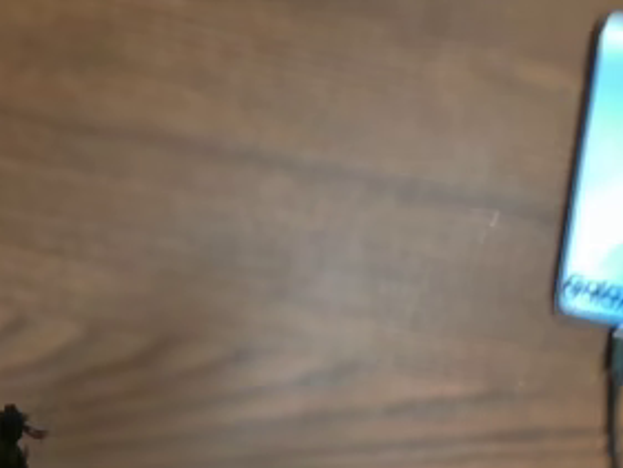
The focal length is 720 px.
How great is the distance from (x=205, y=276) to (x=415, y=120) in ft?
0.406

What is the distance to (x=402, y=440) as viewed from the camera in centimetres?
32.8

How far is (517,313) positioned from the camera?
0.340 m

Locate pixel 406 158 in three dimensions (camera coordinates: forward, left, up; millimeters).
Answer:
(344, -46, 36)

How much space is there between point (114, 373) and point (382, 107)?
0.172 meters

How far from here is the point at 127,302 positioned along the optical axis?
0.325m

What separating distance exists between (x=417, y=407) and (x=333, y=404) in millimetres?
39

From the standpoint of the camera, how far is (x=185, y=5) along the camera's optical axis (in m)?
0.344

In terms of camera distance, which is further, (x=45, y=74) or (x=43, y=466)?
(x=45, y=74)

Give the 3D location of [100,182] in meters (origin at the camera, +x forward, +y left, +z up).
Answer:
(0.330, 0.093, 0.023)

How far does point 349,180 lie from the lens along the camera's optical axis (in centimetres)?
34.0

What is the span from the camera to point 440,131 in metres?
0.347

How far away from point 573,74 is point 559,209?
71 mm

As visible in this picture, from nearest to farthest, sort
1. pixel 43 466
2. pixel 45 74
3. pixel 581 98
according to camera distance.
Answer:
pixel 43 466 → pixel 45 74 → pixel 581 98

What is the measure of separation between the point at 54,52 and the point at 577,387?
29.0 centimetres

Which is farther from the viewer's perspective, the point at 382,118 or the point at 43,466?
the point at 382,118

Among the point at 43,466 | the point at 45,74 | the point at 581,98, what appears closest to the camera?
the point at 43,466

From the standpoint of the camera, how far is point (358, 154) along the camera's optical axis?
342 mm

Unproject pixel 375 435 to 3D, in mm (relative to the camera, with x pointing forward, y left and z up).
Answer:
(327, -30, -91)

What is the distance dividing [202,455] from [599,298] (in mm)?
197

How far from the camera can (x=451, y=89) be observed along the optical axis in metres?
0.351

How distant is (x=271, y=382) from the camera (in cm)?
32.6
